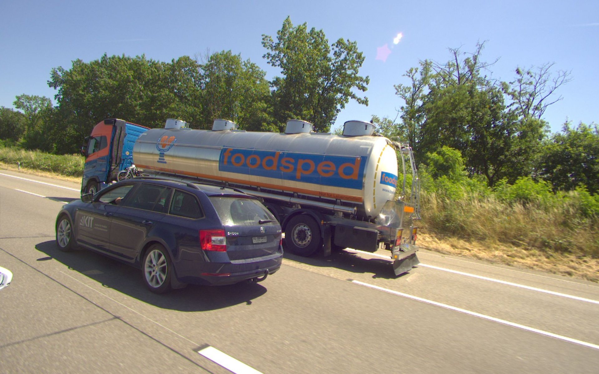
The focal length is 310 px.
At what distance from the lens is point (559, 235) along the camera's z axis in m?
12.2

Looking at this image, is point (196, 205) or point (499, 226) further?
point (499, 226)

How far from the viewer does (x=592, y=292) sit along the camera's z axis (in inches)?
326

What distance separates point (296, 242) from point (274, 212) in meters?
0.44

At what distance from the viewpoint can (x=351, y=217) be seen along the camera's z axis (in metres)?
8.07

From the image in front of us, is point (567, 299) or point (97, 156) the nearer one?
point (567, 299)

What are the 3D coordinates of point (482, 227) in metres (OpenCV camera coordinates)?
(7.86, 1.34, 13.37)

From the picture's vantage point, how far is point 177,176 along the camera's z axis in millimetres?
12406

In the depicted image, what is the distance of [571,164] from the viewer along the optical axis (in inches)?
797

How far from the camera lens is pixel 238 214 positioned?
359 centimetres

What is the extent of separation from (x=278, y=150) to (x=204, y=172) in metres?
3.03

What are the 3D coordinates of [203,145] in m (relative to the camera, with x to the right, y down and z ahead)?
(-3.24, -1.59, 10.23)

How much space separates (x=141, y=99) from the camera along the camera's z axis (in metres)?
43.9

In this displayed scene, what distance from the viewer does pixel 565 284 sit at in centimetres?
906

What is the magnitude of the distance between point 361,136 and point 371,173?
1.33 m

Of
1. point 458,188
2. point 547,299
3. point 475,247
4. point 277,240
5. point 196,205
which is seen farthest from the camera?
point 458,188

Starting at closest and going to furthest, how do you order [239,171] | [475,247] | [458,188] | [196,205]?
[196,205]
[239,171]
[475,247]
[458,188]

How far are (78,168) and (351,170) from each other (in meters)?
34.2

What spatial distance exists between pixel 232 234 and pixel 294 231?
703mm

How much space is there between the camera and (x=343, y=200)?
25.3ft

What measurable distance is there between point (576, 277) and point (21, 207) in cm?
1829

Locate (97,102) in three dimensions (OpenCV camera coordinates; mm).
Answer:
(-29630, -13051, 44934)

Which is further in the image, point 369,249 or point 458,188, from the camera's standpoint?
point 458,188
